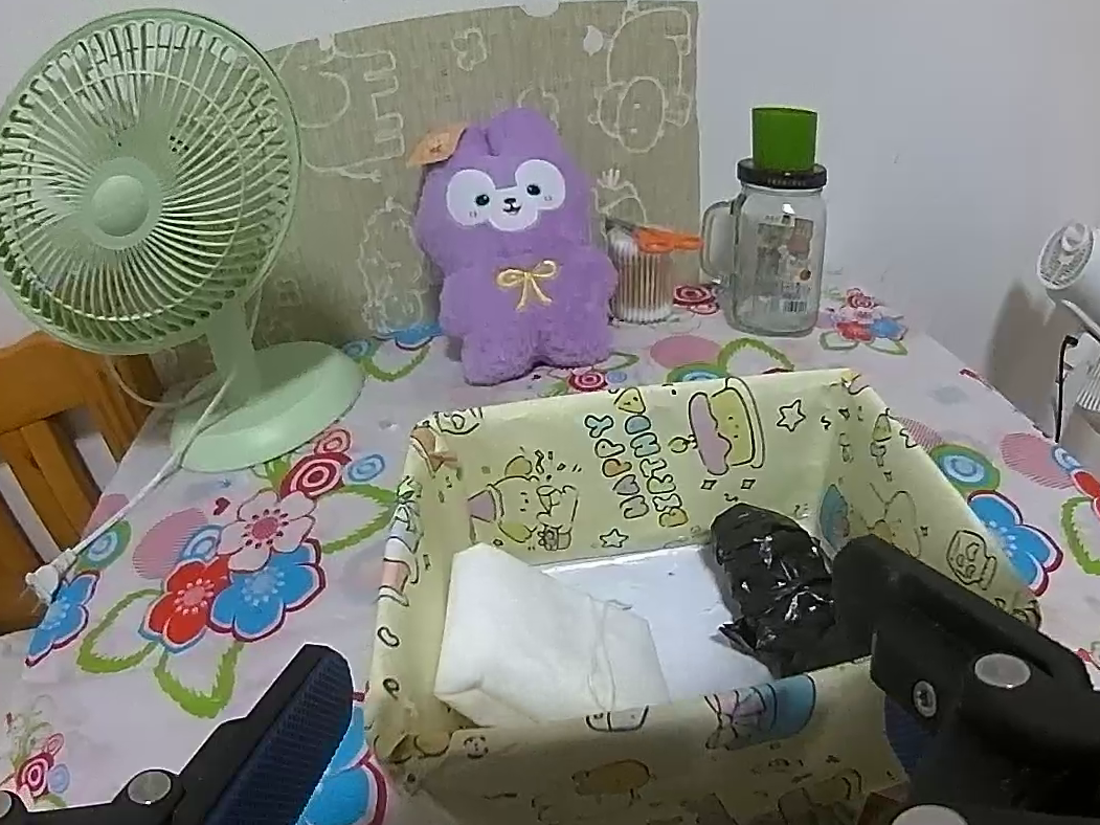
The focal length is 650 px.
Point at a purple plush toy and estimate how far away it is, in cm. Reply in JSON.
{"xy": [504, 210], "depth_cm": 43.9}
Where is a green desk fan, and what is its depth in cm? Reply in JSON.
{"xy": [138, 192], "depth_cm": 24.9}
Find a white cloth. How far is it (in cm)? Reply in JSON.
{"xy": [529, 650], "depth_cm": 19.9}
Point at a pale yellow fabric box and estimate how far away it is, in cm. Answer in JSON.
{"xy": [627, 470], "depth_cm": 27.6}
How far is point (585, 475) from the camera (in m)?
0.274
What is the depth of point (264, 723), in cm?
8.0
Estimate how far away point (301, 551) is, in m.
0.336
